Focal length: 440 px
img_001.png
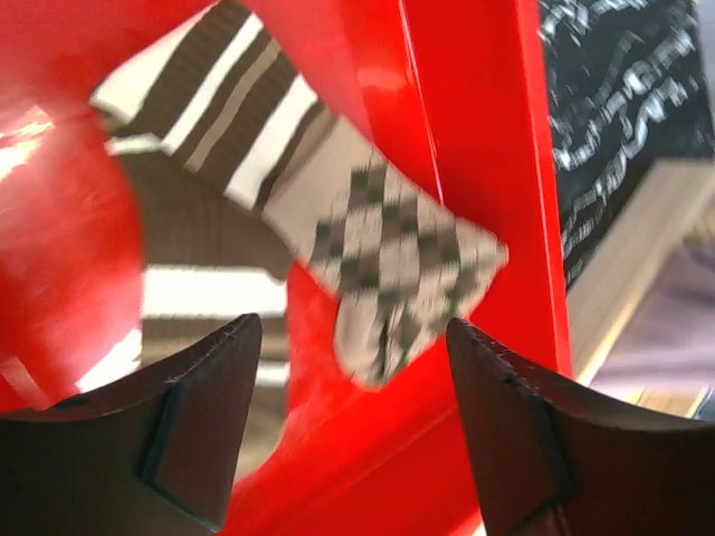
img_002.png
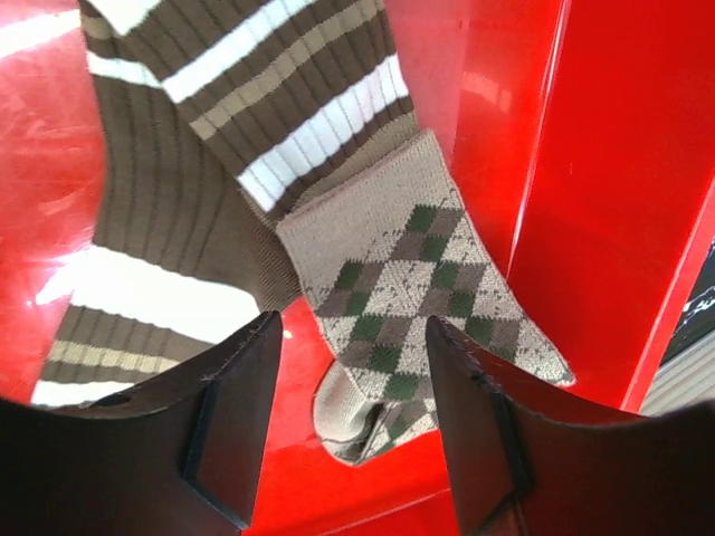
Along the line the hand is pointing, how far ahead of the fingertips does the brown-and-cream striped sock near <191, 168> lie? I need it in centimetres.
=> Around 3.7 centimeters forward.
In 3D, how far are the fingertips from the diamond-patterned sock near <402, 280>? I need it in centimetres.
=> Distance is 3.6 centimeters.
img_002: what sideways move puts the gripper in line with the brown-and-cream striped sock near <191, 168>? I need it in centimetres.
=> 5.4 centimeters left, roughly.
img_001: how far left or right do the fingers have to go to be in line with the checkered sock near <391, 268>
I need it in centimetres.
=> Best guess: 1.9 centimeters right.
